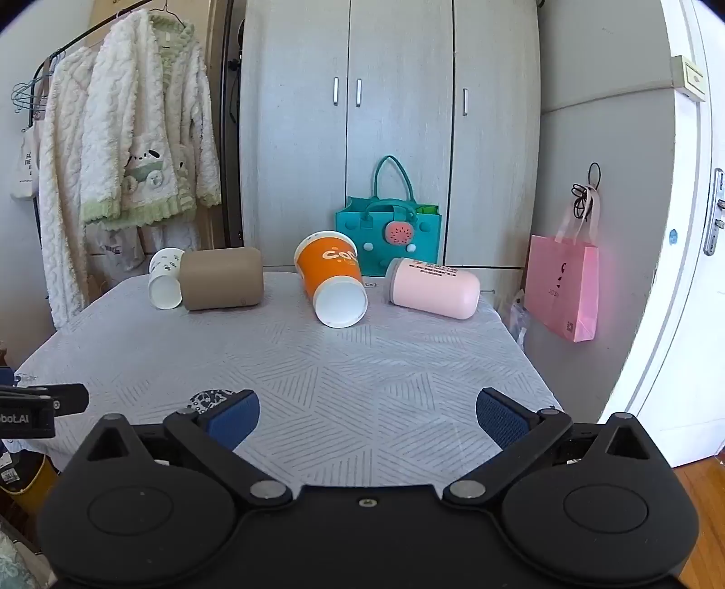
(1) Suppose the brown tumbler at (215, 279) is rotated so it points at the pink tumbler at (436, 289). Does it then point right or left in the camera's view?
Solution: Right.
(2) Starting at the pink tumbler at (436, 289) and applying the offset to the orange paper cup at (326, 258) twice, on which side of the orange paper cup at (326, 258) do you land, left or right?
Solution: Left.
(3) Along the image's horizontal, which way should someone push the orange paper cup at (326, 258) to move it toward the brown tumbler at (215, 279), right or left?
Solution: Left.
